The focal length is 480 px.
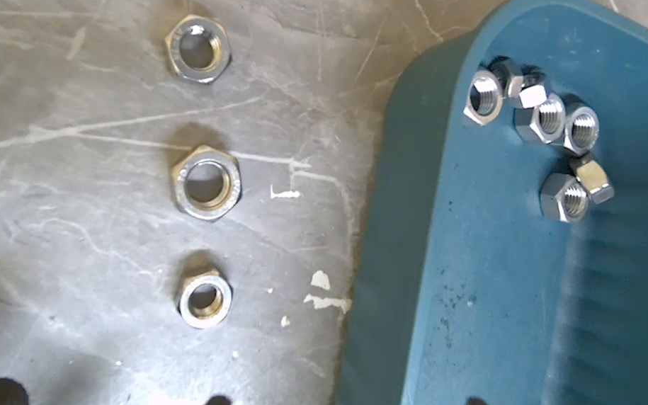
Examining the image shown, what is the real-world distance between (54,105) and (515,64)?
7.65 inches

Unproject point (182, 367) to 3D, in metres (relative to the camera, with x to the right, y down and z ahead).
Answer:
(-0.054, 0.058, 0.189)

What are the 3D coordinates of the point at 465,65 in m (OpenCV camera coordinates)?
(0.046, -0.042, 0.149)

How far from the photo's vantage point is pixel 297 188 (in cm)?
19.8

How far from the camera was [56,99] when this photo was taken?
158 mm

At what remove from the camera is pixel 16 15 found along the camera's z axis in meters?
0.150

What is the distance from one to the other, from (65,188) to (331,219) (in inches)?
4.00

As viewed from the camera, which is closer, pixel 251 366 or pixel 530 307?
pixel 251 366

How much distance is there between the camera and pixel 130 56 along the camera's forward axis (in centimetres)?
16.6

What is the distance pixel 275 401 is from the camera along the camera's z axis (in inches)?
8.15

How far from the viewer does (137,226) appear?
0.175 metres

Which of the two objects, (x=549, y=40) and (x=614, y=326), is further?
(x=614, y=326)

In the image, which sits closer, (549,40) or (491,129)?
(549,40)

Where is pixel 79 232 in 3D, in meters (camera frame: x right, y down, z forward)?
(-0.084, 0.009, 0.167)

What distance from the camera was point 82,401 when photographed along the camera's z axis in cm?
17.6

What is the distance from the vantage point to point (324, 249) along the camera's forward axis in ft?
0.679

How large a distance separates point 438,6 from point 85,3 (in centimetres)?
14.9

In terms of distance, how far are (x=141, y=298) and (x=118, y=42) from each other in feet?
0.283

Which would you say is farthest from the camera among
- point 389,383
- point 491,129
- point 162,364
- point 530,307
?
point 530,307

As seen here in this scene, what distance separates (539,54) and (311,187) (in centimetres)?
11.9

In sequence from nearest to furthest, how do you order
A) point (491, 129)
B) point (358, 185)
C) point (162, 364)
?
point (162, 364) < point (358, 185) < point (491, 129)

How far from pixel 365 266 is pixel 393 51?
0.090 meters

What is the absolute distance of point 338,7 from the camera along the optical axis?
195mm
